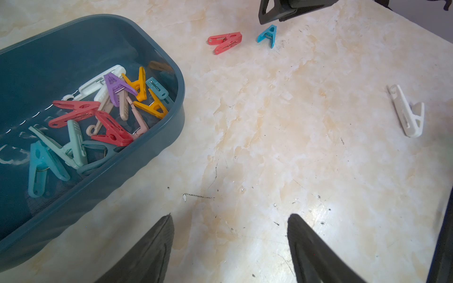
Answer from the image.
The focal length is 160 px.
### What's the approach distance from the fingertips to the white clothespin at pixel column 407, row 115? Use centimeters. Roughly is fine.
15 cm.

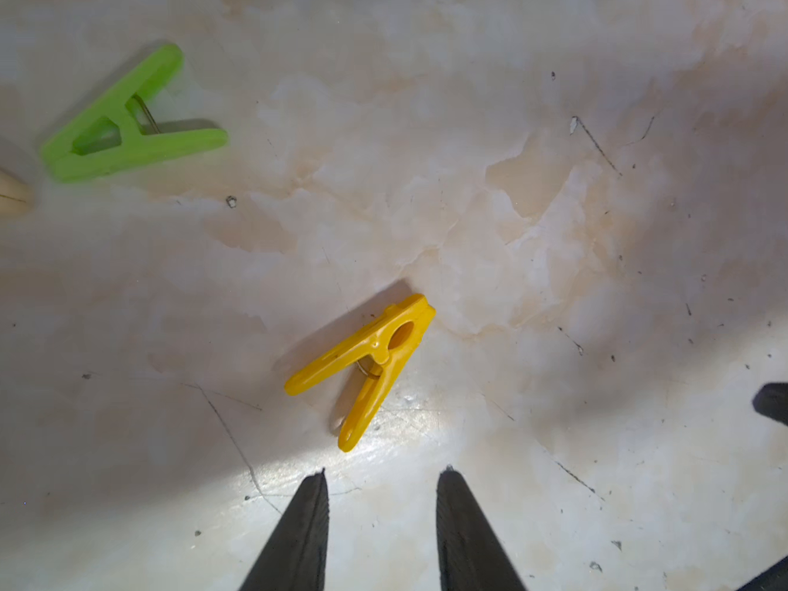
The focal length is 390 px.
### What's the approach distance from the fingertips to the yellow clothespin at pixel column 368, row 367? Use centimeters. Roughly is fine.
5 cm.

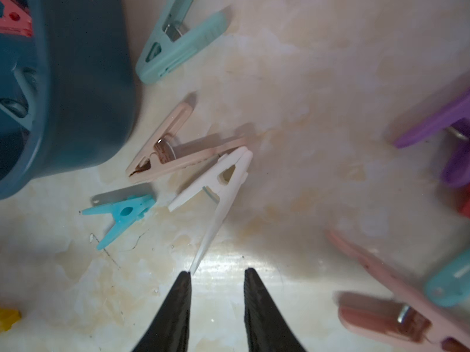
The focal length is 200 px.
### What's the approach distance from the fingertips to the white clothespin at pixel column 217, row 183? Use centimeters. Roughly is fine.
5 cm.

